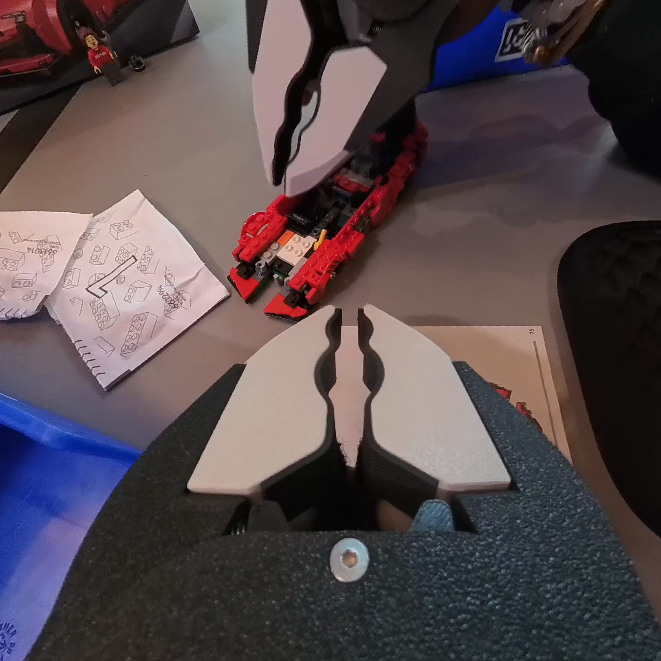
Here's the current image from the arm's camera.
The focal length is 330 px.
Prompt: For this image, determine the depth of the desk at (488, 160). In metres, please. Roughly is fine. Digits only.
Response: 0.25

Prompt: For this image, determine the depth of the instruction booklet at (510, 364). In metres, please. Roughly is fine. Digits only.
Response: 0.18

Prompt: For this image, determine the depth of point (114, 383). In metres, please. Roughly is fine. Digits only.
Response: 0.21

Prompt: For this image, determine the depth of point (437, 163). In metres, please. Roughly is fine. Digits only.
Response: 0.26

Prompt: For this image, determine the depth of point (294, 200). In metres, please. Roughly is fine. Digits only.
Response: 0.23

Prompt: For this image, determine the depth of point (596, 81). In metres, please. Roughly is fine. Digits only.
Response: 0.19

